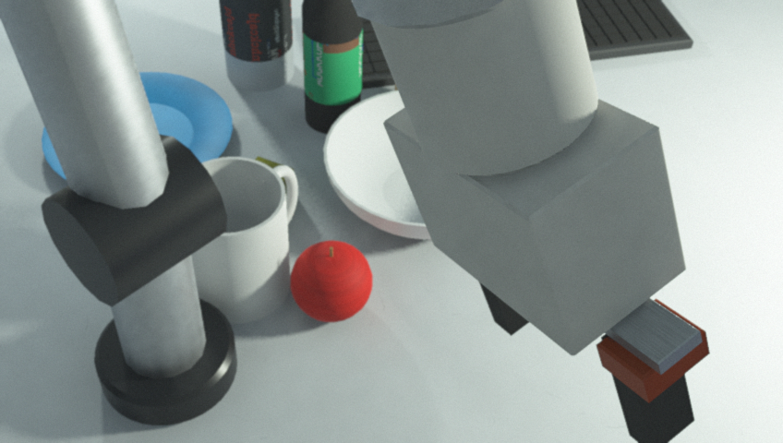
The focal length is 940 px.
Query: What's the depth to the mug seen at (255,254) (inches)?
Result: Approx. 30 in.
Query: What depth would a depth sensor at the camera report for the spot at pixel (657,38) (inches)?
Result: Approx. 44 in.
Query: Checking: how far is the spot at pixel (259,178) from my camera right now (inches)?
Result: Approx. 32 in.
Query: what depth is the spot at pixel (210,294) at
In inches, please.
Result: Approx. 31 in.
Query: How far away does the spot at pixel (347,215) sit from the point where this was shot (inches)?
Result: Approx. 36 in.
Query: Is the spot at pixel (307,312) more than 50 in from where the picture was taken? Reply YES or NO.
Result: NO.
